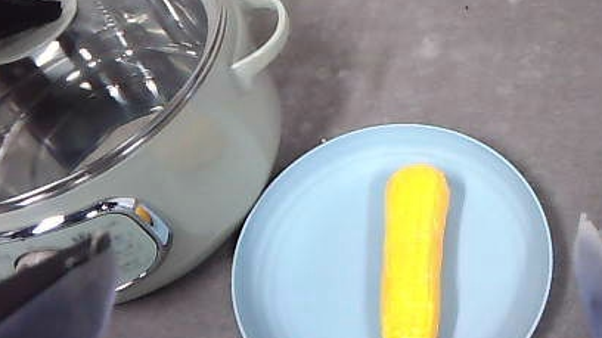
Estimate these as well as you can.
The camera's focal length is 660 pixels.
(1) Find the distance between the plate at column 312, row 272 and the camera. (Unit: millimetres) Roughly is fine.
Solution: 440 mm from the camera.
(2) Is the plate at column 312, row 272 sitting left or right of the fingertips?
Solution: Left, that's it.
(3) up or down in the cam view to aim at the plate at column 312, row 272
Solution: Head down to aim at the plate at column 312, row 272.
